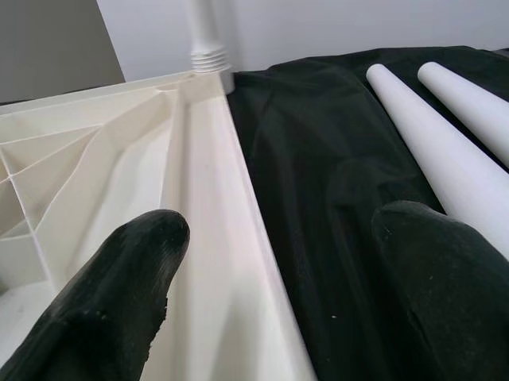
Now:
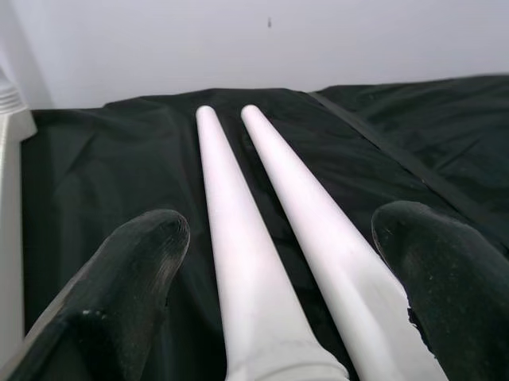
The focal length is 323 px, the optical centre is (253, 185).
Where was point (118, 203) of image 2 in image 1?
[284, 155]
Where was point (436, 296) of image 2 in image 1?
on the gripper
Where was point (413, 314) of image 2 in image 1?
on the gripper
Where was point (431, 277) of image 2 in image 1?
on the gripper
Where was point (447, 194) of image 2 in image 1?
out of view
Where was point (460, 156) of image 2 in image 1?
out of view
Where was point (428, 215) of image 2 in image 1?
on the gripper
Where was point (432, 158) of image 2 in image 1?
out of view
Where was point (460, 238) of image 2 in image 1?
on the gripper
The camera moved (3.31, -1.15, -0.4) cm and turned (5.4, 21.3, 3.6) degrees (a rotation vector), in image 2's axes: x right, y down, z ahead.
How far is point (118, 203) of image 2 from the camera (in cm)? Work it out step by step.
Match in image 1: (284, 155)
Lens distortion: small
With the camera's turn undone = (284, 155) rotated by (-5.4, -21.3, -3.6) degrees = (161, 187)
Disparity in x = 161 - 118 = 43 px
Pixels from centre = 161 - 253 = -92 px
Depth = (focal length * move right - pixels from centre * move ahead) / disparity = (323 * 3.31 - (-92) * (-0.4)) / 43 = (1069.13 - 36.8) / 43 = 1032.33 / 43 = 24.0 cm
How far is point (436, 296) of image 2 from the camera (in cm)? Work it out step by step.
Match in image 1: it moves with the camera, so can't triangulate
Depth by eye ≈ 7.2 cm
